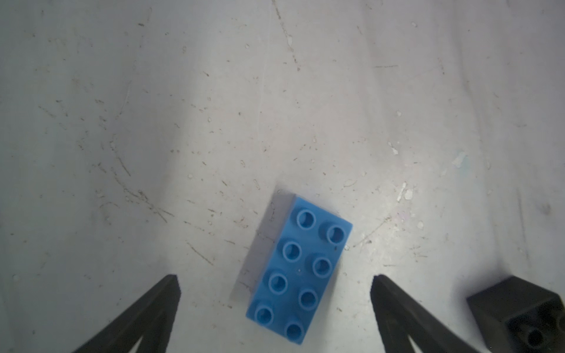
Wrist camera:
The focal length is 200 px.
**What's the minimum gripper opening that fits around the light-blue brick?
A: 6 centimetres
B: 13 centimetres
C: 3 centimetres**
C

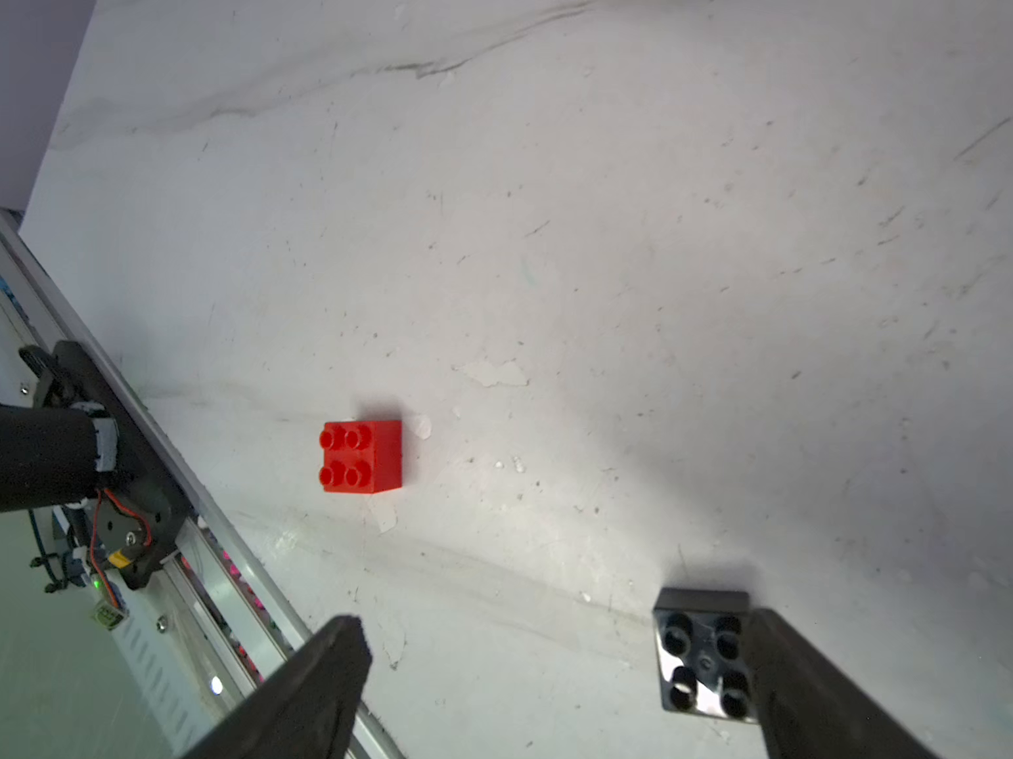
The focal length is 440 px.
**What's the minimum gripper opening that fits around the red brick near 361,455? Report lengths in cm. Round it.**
4 centimetres.

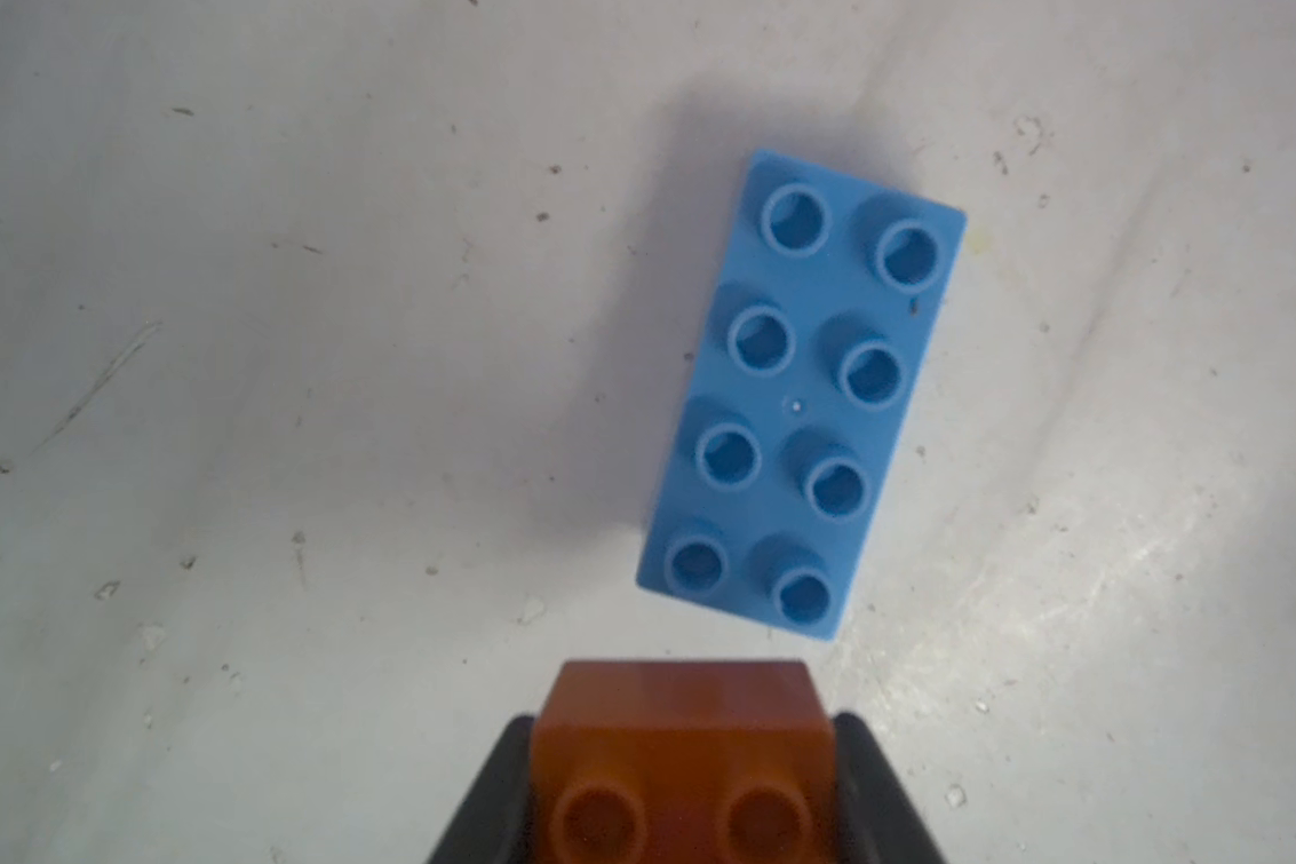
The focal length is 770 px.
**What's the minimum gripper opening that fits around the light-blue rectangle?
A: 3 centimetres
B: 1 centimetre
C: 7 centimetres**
A

